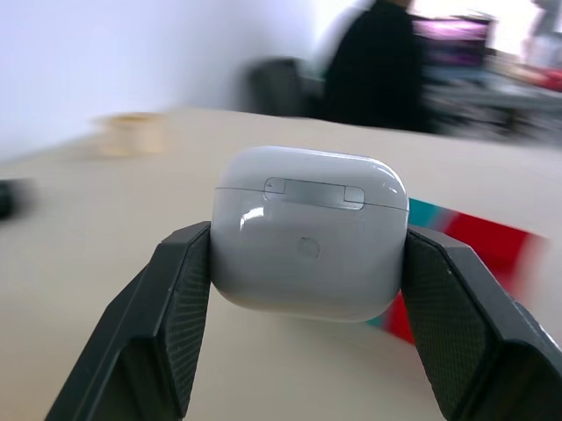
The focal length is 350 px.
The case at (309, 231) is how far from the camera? 0.089 meters
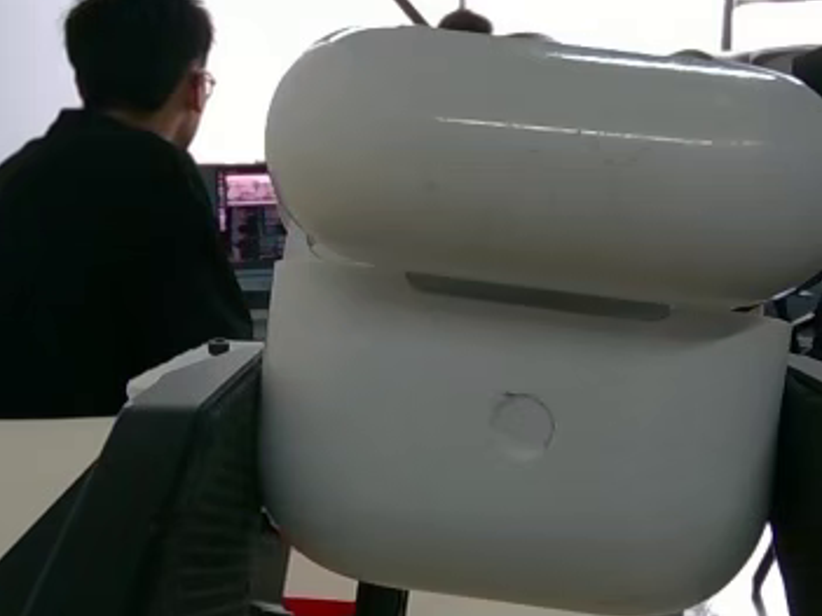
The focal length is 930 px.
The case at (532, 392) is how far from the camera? 0.084 meters
